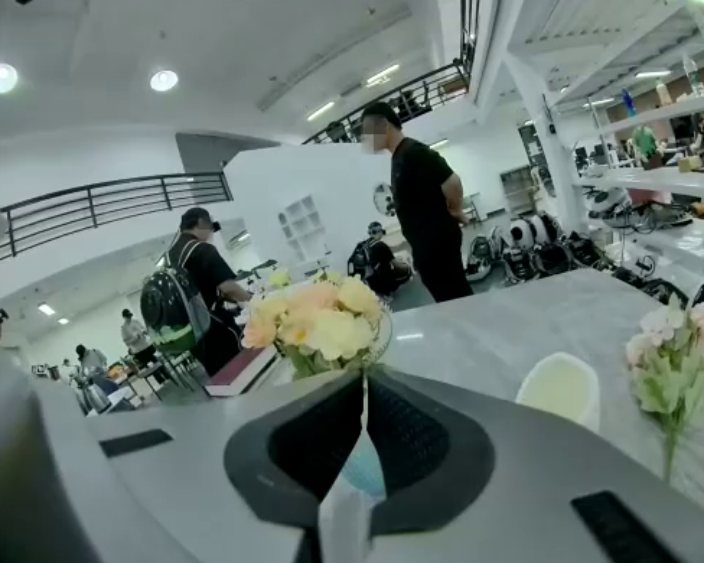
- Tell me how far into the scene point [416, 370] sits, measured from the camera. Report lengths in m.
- Somewhere near 0.446 m.
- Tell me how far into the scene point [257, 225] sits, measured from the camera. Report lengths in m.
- Somewhere near 4.415 m.
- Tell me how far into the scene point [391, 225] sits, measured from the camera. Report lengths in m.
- Somewhere near 3.402 m.
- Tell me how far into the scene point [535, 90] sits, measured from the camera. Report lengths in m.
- Somewhere near 1.337 m.
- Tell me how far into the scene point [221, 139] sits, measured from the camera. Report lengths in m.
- Somewhere near 5.045 m.
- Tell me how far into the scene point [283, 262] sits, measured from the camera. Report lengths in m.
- Somewhere near 4.415 m.
